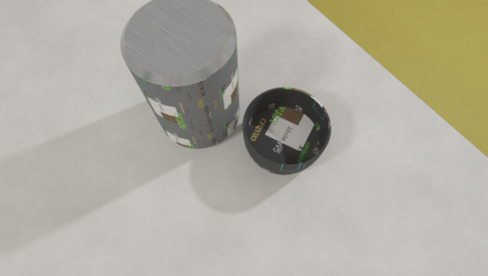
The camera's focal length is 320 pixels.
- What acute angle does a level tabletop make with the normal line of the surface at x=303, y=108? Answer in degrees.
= 8
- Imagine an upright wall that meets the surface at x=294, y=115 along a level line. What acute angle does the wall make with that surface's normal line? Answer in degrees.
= 0
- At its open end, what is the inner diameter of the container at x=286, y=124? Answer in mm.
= 67
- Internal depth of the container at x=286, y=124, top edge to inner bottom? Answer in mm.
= 27
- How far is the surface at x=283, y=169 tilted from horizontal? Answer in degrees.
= 89
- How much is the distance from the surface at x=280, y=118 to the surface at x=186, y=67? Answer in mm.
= 123
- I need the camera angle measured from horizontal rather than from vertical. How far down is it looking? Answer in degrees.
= 66
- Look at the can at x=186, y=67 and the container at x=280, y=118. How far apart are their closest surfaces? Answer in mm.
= 8
